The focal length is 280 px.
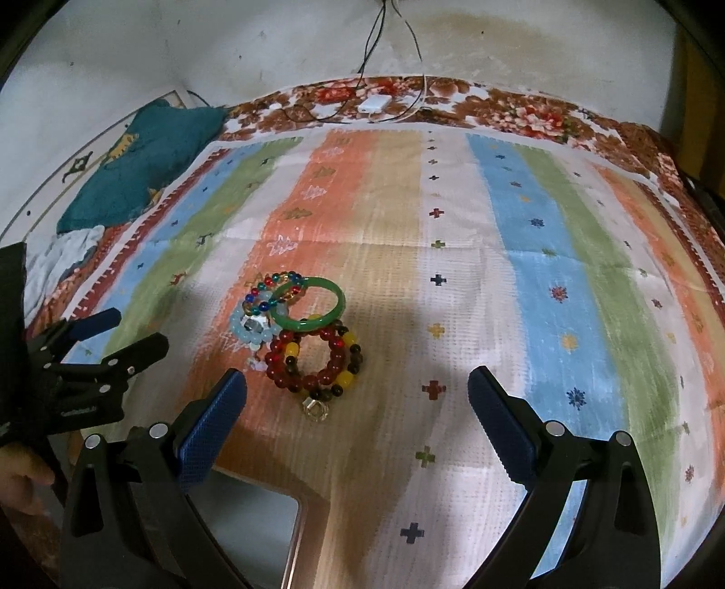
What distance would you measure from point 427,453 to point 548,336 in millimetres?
158

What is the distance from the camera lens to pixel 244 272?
31.6 cm

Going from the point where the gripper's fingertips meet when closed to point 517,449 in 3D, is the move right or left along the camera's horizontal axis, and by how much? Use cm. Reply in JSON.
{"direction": "right", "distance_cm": 4.5}

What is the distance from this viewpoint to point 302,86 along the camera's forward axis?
2.573 ft

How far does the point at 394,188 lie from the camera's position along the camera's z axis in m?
0.398

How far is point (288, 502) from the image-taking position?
0.367ft

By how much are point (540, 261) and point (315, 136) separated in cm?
55.3

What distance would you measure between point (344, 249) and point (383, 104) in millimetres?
616

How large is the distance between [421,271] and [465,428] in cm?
16.4

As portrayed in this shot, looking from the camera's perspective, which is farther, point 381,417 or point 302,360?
point 302,360

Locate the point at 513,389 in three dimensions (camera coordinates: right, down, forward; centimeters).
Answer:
(12.5, 7.6, 19.5)

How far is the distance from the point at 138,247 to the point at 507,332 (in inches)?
23.50

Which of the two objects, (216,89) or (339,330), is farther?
(216,89)

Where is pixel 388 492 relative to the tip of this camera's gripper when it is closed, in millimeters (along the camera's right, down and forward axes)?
(18, 98, 28)

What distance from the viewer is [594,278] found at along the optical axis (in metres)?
0.253

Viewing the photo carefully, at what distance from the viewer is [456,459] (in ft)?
0.547

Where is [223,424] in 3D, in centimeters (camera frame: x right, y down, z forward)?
(-4.9, 4.5, 8.2)

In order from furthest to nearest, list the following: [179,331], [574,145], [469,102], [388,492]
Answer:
[469,102] > [574,145] > [179,331] > [388,492]

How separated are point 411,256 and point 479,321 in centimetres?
10.5

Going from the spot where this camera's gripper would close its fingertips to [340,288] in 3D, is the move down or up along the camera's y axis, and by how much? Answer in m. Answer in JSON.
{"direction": "up", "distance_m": 0.046}

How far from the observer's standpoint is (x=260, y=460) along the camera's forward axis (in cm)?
18.3

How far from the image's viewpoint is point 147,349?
13.6 cm

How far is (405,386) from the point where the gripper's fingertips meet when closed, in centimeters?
9.8

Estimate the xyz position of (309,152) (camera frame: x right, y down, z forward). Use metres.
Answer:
(-0.106, -0.298, 0.514)

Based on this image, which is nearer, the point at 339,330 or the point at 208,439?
the point at 208,439

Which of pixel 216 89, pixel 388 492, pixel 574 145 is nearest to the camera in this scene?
pixel 388 492

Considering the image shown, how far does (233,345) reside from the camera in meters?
0.252
